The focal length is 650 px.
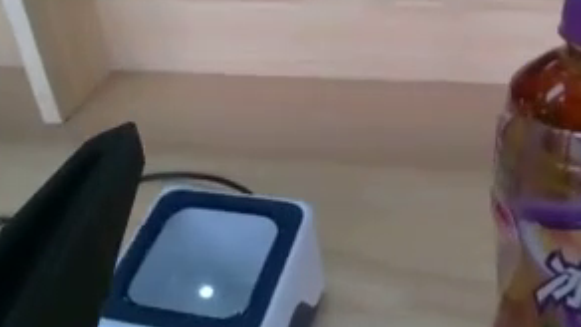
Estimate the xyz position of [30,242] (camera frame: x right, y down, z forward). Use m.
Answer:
(-0.036, 0.011, 0.094)

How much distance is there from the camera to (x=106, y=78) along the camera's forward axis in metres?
0.641

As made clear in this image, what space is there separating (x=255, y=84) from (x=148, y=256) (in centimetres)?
28.2

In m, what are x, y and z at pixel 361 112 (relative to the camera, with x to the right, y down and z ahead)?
(0.061, -0.043, 0.552)

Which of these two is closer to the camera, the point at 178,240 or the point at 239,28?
the point at 178,240

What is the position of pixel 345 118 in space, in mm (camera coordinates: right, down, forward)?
(47, -38, 546)

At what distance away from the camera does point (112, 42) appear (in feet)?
2.040

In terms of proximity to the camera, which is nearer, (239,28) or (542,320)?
(542,320)

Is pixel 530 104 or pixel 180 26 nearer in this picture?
pixel 530 104

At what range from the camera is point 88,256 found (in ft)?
0.325

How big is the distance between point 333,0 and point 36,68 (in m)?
0.256

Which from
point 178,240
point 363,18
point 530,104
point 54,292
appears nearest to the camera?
point 54,292

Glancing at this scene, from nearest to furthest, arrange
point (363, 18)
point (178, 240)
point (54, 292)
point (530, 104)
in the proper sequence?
1. point (54, 292)
2. point (530, 104)
3. point (178, 240)
4. point (363, 18)

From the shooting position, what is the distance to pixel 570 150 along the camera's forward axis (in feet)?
0.650

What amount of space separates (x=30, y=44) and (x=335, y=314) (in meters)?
0.348

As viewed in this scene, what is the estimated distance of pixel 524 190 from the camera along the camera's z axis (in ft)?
0.704

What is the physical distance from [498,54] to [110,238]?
461 millimetres

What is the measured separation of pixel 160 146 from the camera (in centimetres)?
55.7

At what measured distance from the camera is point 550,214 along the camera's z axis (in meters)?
0.210

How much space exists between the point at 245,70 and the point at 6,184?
0.221 metres

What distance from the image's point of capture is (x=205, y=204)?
1.204 feet

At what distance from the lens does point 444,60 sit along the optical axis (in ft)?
1.738

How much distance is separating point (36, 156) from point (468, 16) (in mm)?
376
